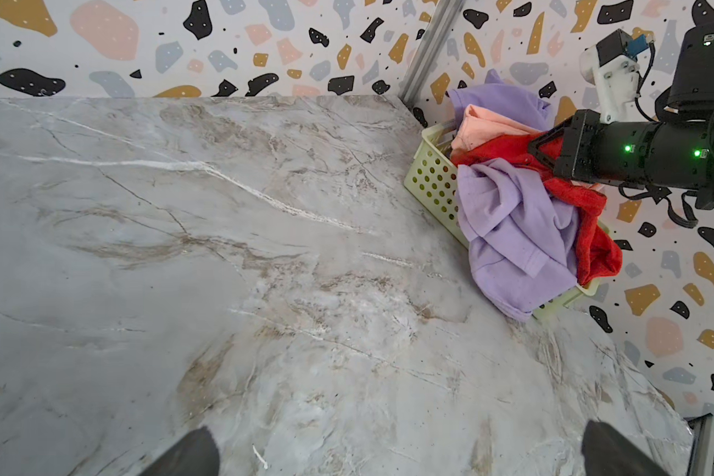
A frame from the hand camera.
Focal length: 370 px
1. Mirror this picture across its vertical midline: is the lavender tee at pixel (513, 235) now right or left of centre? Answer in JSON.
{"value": "left"}
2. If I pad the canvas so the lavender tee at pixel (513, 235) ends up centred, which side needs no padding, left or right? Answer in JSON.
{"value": "left"}
